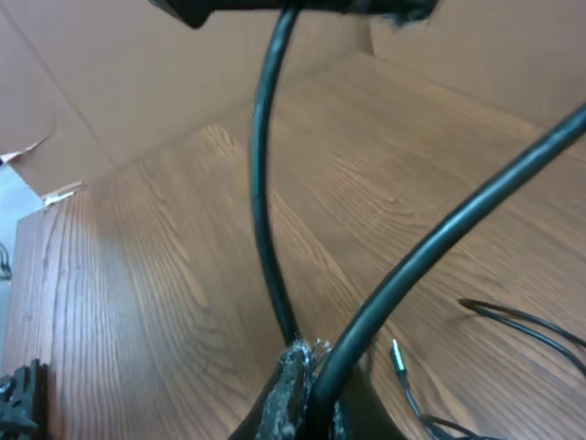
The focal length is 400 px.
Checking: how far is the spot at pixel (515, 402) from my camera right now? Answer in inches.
12.8 inches
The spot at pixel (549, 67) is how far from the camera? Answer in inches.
19.9 inches
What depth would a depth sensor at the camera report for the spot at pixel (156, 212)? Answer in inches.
27.3 inches
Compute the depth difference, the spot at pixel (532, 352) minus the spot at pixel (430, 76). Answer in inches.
-15.4 inches
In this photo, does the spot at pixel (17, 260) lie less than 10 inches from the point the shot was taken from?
Nope
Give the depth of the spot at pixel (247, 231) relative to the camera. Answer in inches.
23.1 inches
